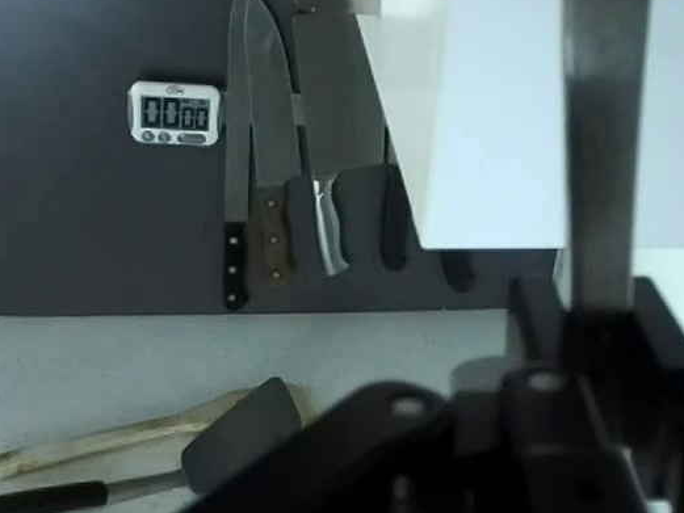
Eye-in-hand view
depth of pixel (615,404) Approximately 15.0 centimeters
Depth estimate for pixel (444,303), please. Approximately 111.6 centimeters
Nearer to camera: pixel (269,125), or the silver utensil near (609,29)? The silver utensil near (609,29)
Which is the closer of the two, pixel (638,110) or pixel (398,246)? Pixel (638,110)
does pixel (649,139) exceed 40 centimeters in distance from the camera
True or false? False
